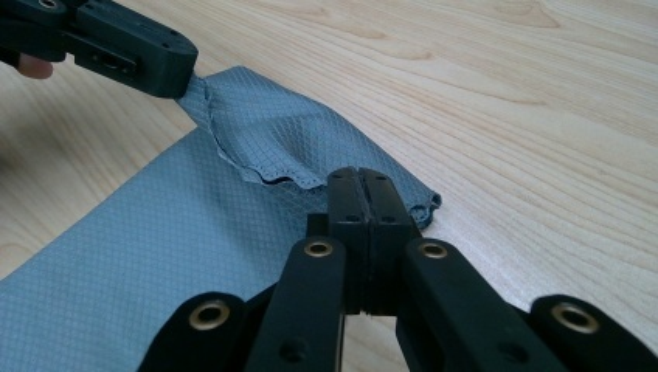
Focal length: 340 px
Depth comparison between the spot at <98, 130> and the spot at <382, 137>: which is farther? spot at <98, 130>
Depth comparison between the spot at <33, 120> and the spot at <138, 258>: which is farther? spot at <33, 120>
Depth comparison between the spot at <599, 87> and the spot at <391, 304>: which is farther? spot at <599, 87>
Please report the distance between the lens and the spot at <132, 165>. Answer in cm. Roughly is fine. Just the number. 18
